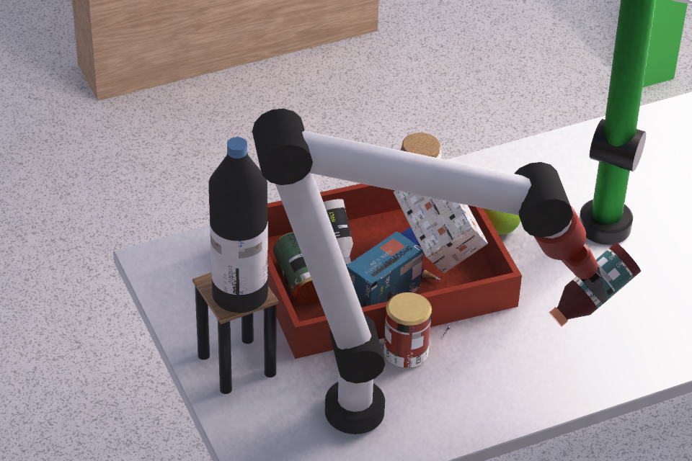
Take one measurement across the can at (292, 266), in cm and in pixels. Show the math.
Actual size ≈ 12.8 cm
Opposite edges: (281, 237), (307, 304)
Size in the image = √((307 − 281)² + (304 − 237)²) = 72 px
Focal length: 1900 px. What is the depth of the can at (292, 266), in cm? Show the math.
Depth = focal length × actual size / size in the image = 1900 × 12.8 / 72 = 337.8 cm
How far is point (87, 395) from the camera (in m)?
4.155
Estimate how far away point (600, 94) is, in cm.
496.1
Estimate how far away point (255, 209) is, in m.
2.835
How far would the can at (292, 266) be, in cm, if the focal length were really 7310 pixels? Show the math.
Depth = focal length × actual size / size in the image = 7310 × 12.8 / 72 = 1299.6 cm
